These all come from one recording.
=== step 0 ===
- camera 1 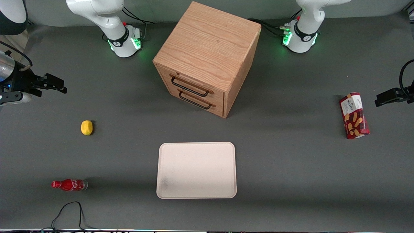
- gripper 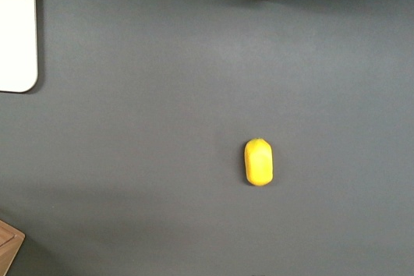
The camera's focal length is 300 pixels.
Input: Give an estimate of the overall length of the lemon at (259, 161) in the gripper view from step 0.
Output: 8.2 cm.
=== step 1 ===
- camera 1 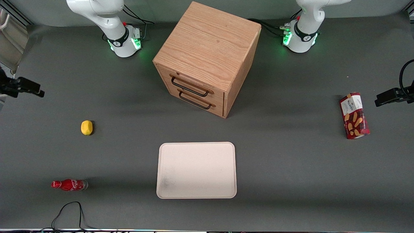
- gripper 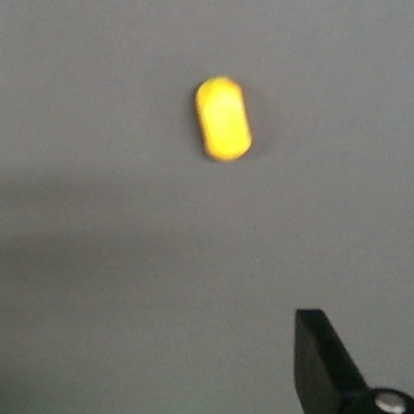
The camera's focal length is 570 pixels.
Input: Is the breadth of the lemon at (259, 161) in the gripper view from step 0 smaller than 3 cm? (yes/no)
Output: No.
